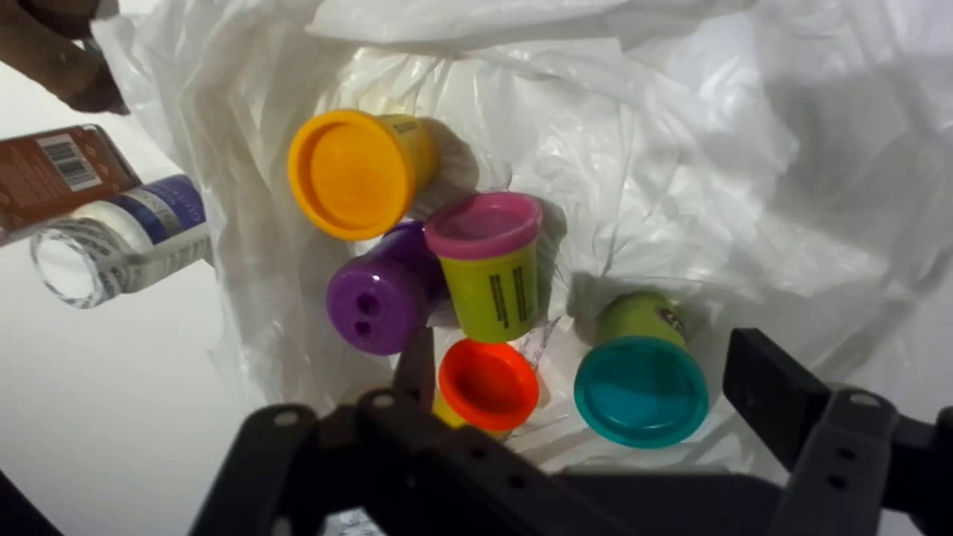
If you covered the left half of this photo with your hand, would most of the violet-banded white bottle at 135,243 still be visible? No
Suppose you trimmed away the right half of the picture. Would most of the violet-banded white bottle at 135,243 remain? Yes
